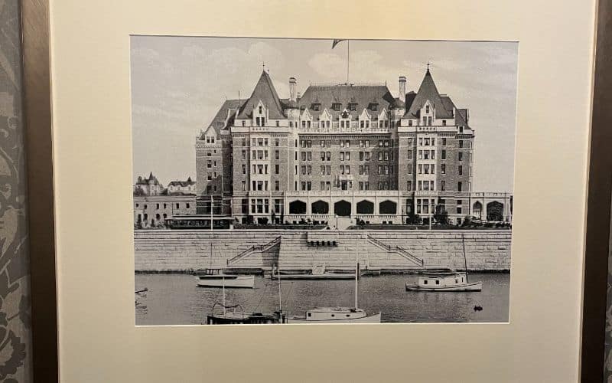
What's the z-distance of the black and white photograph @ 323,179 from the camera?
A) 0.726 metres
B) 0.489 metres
A

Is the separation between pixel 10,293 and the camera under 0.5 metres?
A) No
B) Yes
A

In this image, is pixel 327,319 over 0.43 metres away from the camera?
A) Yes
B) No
A

